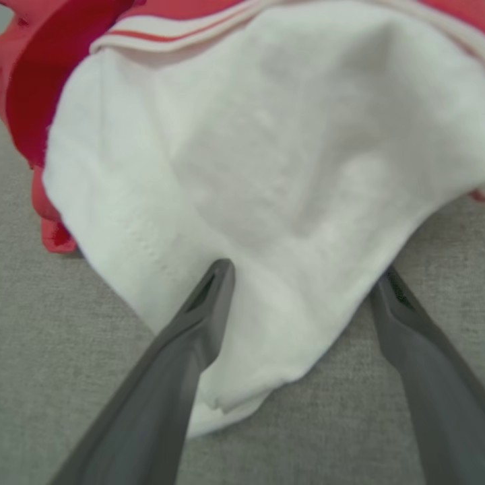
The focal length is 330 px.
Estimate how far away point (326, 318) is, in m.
0.094
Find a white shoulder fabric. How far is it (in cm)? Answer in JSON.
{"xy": [268, 147], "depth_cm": 8.9}
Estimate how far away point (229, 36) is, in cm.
9.3
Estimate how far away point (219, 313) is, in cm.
9.0
